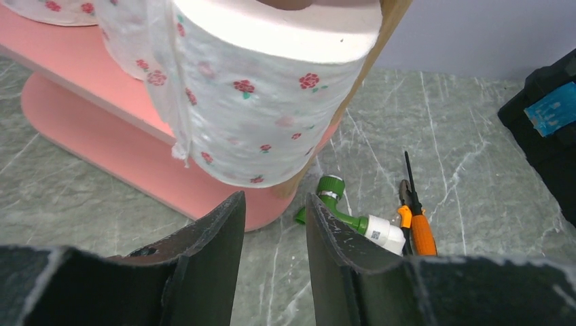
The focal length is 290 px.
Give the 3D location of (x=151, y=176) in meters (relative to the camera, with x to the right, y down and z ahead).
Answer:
(-0.171, 0.014, 0.368)

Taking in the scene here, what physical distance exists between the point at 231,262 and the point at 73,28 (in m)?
0.253

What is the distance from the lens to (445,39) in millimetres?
603

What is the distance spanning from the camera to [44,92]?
1.269ft

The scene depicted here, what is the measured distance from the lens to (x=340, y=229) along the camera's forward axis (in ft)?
0.312

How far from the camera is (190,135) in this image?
180 mm

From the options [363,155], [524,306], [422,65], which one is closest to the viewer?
[524,306]

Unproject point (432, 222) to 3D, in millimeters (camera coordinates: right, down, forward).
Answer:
(234, 93, 471)

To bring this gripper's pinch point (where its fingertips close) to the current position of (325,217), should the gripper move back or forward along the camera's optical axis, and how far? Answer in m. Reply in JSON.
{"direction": "back", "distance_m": 0.043}

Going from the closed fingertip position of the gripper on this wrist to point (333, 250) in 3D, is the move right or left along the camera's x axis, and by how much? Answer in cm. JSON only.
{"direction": "right", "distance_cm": 1.8}

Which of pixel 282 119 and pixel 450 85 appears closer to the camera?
pixel 282 119

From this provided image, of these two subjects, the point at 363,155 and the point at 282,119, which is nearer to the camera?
the point at 282,119

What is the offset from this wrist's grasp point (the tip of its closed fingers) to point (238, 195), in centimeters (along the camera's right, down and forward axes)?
(-1.6, -0.4, -1.7)

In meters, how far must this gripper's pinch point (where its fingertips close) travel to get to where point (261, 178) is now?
0.052

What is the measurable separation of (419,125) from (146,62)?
51.7cm

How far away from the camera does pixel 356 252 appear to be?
0.247 ft

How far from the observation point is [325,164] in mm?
477

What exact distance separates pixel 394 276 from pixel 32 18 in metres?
0.319

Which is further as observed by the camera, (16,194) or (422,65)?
(422,65)

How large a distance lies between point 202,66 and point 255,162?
0.223 ft

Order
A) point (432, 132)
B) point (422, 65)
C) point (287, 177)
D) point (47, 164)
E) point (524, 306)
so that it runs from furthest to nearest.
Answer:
point (422, 65) → point (432, 132) → point (47, 164) → point (287, 177) → point (524, 306)

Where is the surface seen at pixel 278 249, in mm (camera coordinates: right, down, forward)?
(-11, 112, 389)

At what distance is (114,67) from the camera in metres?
0.232

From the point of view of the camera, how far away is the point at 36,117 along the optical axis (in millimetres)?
369

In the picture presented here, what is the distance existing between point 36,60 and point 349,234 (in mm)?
264

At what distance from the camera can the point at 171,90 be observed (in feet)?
0.504

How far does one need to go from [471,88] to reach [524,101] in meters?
0.123
